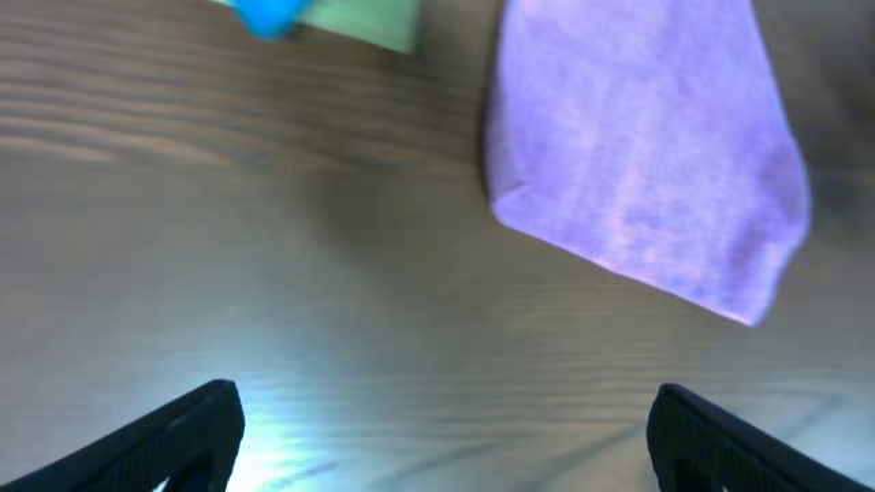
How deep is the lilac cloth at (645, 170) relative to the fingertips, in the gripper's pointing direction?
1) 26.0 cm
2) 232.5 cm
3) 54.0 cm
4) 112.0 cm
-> 1
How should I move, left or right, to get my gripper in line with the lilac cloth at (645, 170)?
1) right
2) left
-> 1
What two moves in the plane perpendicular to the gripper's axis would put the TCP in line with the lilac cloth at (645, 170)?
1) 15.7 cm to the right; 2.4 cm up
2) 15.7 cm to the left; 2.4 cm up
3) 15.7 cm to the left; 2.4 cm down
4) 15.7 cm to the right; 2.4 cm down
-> 4
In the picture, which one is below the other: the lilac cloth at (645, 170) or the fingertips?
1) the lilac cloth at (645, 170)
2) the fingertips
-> 2
